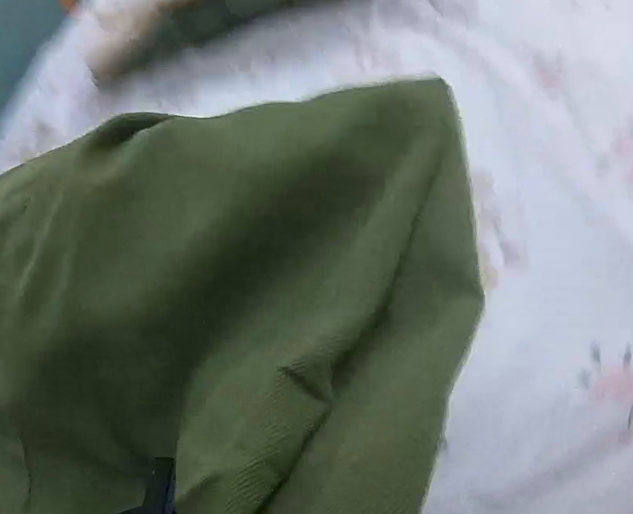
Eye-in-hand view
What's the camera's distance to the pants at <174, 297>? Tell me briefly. The scene depth at the pants at <174, 297> is 98 millimeters.
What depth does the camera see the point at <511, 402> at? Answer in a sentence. From where the picture was taken, the point at <511, 402> is about 174 millimeters away.
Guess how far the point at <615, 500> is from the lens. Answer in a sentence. From the lens, the point at <615, 500> is about 135 millimeters away.
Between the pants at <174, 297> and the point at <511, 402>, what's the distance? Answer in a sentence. The real-world distance between the pants at <174, 297> and the point at <511, 402> is approximately 138 millimeters.
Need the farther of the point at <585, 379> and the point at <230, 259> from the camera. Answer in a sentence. Out of the point at <585, 379> and the point at <230, 259>, the one further from the camera is the point at <585, 379>.
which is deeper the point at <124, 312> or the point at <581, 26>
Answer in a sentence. Of the point at <124, 312> and the point at <581, 26>, the one farther from the camera is the point at <581, 26>.
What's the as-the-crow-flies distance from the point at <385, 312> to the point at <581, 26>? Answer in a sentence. The straight-line distance between the point at <385, 312> and the point at <581, 26> is 281 millimeters.
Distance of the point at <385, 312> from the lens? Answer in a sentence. The image puts the point at <385, 312> at a depth of 98 millimeters.
